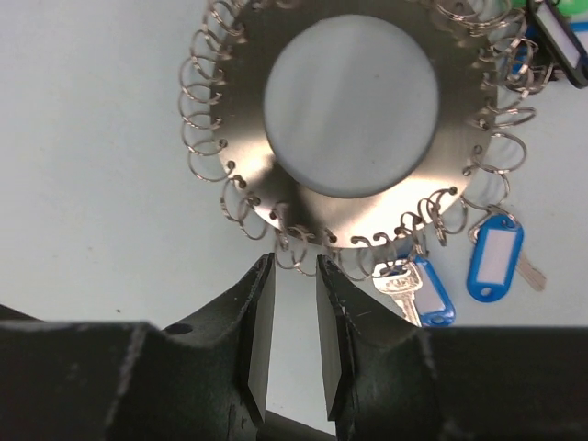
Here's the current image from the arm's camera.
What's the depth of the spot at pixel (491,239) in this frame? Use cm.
18.8 cm
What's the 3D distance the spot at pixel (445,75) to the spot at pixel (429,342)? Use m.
0.175 m
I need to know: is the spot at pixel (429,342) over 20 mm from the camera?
yep
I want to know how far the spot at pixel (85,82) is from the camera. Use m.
0.190 m
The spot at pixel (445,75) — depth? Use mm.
175 mm
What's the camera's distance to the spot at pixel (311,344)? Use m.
0.215 m
